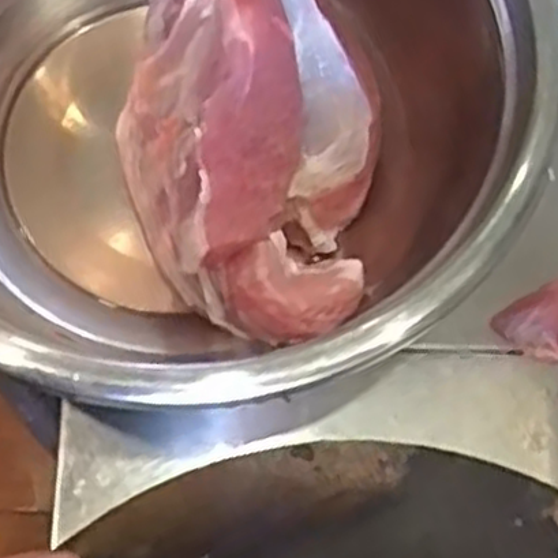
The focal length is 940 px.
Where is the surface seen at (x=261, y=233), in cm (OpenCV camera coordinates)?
(-0.7, -1.8, 36.3)

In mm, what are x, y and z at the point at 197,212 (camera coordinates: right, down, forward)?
(-31, -25, 354)

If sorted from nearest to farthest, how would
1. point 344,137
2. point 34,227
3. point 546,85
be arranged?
point 546,85 < point 344,137 < point 34,227

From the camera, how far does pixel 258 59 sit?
0.374 meters

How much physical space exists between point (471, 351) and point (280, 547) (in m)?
0.136

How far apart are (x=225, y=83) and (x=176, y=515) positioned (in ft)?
0.554

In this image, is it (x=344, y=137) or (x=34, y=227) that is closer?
(x=344, y=137)

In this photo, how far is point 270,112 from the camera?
37.3 centimetres

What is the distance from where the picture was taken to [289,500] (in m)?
0.360

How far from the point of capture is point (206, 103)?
376 mm

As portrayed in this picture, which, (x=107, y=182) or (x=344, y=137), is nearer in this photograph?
(x=344, y=137)

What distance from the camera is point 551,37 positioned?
1.172 ft

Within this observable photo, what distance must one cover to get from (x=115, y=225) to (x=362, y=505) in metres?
0.198

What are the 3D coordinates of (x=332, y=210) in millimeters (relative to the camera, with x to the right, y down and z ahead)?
(24, -31, 417)

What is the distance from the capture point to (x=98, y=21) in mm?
468

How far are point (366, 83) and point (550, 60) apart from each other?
0.082 metres

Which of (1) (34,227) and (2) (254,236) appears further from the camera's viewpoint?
(1) (34,227)

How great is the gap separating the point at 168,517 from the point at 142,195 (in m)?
0.146

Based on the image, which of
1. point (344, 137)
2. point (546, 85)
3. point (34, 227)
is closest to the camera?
point (546, 85)

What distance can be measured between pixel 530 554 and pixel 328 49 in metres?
0.214

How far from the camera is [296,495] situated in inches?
14.21

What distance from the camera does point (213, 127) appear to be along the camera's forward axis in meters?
0.367

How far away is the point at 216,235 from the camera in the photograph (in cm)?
35.1
